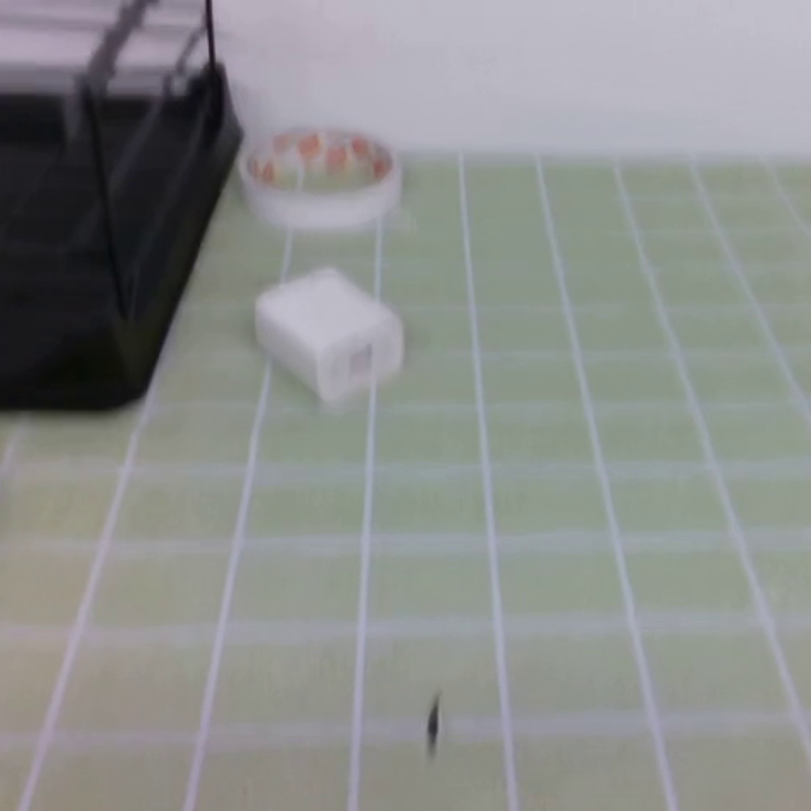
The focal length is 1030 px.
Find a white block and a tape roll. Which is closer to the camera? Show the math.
White block: pixel (320, 325), depth: about 45.7 cm
Tape roll: pixel (308, 178), depth: about 62.6 cm
Depths: 45.7 < 62.6
Closer to the camera: white block
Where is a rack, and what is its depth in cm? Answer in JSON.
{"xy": [96, 146], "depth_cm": 40.7}
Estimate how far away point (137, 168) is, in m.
0.509
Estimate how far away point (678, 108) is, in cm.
66.3
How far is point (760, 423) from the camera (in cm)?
46.7
